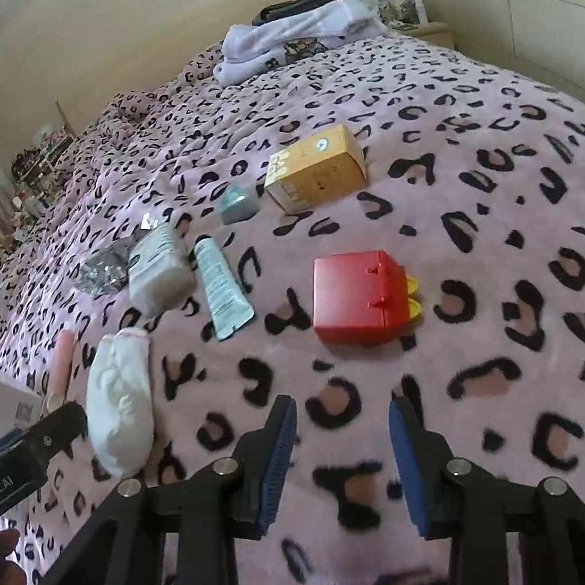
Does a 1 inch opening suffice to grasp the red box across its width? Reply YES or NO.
NO
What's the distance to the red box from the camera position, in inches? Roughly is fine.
8 inches
